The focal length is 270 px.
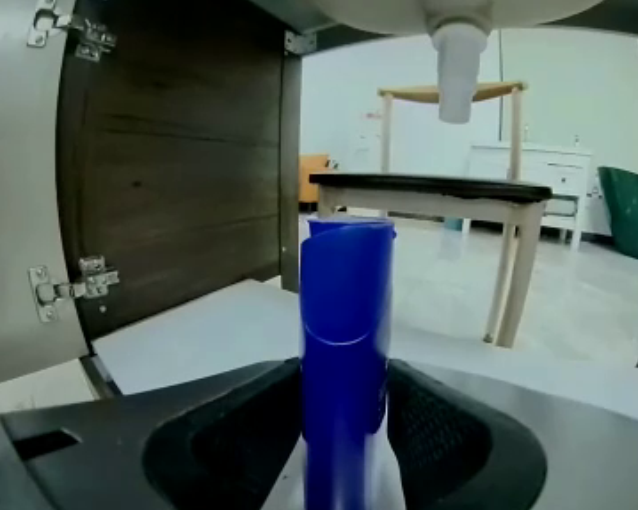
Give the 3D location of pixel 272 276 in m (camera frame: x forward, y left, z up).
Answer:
(0.563, 0.097, -0.045)

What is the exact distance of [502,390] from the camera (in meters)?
0.208

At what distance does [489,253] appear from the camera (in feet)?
4.722

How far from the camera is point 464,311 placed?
0.792 m

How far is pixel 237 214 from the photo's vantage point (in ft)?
1.513

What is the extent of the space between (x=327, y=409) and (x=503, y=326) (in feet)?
1.162

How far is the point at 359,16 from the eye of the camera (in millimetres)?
245

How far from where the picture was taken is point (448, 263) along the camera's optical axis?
127.7cm

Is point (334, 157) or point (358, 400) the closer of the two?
point (358, 400)

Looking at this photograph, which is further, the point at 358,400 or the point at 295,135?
the point at 295,135

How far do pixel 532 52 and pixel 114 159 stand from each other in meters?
3.207

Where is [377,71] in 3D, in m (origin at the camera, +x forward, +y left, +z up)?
(2.596, -0.632, 2.077)

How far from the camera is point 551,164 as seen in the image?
1.508m

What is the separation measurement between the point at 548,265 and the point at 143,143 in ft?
5.816

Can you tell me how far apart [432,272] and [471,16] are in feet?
3.640

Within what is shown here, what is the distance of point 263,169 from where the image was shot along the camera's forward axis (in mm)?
491

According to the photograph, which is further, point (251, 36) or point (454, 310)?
point (454, 310)

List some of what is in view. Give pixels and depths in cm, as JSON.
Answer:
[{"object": "blue bottle", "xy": [343, 370], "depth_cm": 9.1}, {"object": "white cabinet floor", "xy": [198, 324], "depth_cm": 34.5}]
